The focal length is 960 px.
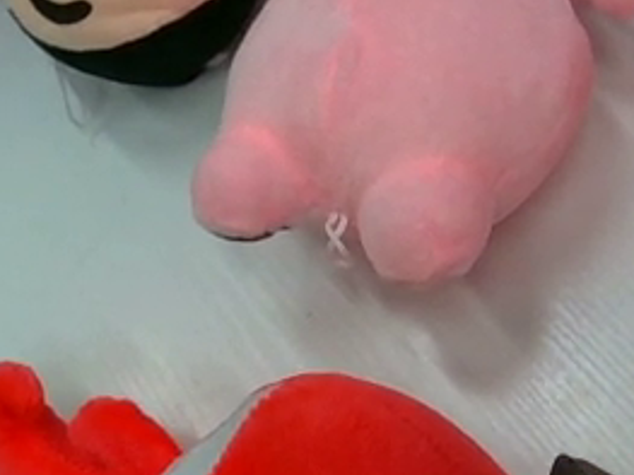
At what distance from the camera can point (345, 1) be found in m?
0.29

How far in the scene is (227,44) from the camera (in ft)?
1.26

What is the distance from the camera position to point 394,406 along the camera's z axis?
0.23 m

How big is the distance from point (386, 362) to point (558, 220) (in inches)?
2.90

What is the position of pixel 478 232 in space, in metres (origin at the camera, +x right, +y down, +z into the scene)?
(0.044, -0.001, 0.266)

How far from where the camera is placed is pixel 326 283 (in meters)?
0.34

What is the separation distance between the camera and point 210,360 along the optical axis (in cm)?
34.6

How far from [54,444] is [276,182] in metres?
0.11

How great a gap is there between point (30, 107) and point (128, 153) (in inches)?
2.45

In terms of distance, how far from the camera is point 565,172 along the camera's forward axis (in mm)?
326

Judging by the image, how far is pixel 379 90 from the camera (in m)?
0.27

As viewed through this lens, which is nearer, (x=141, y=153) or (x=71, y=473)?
(x=71, y=473)

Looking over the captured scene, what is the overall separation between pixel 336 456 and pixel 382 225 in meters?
0.08

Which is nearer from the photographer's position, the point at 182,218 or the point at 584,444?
the point at 584,444

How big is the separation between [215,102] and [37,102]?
0.09 metres

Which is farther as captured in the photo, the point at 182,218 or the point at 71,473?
the point at 182,218

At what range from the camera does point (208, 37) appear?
37.6cm

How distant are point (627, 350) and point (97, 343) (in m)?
0.20

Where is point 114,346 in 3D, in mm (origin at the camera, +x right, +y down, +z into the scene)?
(-78, 42, 364)

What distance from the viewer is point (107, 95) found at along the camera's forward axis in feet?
1.36

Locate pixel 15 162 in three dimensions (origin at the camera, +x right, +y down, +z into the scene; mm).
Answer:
(-131, -32, 420)
